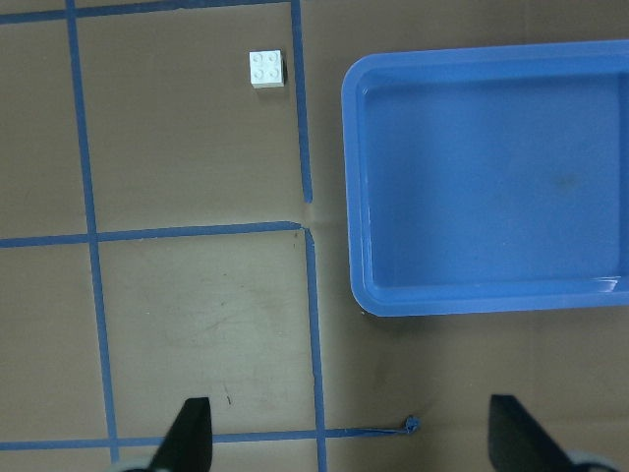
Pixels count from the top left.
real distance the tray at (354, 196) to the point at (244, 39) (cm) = 20.9
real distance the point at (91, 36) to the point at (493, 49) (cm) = 42.5
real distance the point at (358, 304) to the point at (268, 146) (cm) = 20.2
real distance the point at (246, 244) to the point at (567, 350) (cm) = 37.8
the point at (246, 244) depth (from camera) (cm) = 50.9
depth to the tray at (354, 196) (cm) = 46.6
